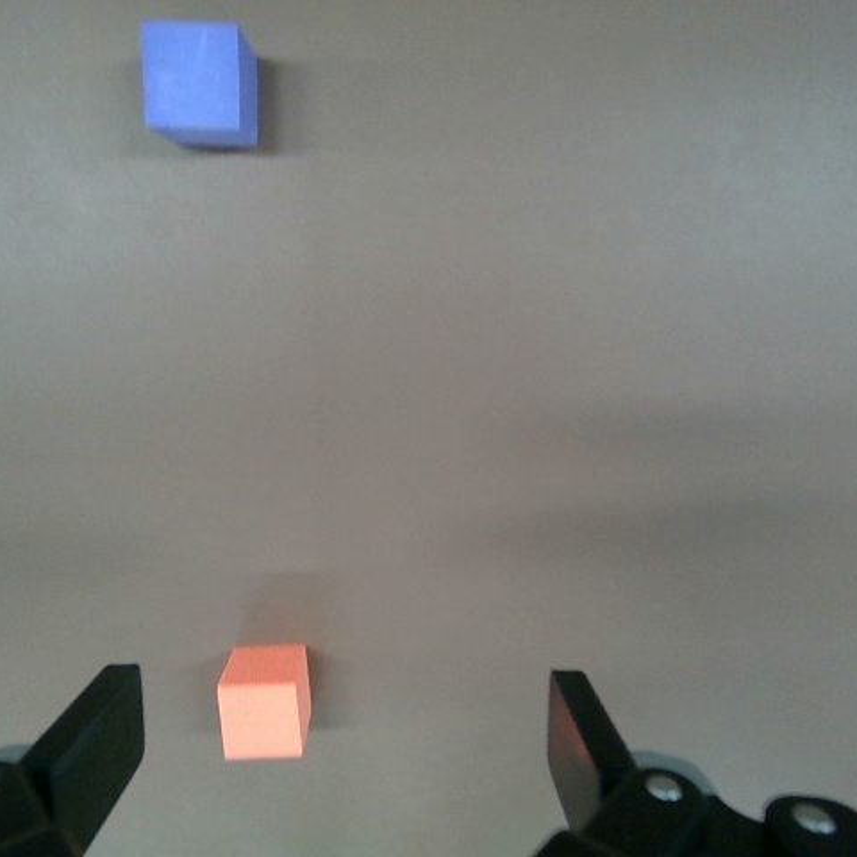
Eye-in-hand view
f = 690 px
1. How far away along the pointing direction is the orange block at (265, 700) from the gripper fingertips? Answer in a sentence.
In the pointing direction, the distance still to close between the jaws and the orange block at (265, 700) is 0.33 metres.
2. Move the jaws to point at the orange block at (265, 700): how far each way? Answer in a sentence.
To line the gripper up with the orange block at (265, 700), it should move 0.09 metres left and 0.18 metres down.
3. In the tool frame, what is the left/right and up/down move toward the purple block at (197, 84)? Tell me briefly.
It's 0.11 metres left and 0.24 metres up.
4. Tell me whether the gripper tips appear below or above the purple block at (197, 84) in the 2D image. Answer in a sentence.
In the 2D image, the gripper tips are below the purple block at (197, 84).
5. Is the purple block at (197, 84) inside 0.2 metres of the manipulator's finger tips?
no
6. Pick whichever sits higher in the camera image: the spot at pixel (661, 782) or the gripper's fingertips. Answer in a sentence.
In the camera image, the gripper's fingertips appear higher than the spot at pixel (661, 782).
